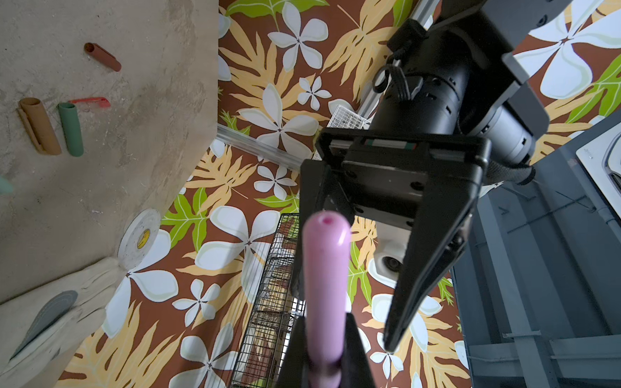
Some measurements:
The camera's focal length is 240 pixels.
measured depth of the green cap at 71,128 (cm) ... 26.7
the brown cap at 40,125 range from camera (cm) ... 23.5
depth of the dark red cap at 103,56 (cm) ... 27.5
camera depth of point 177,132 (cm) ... 51.9
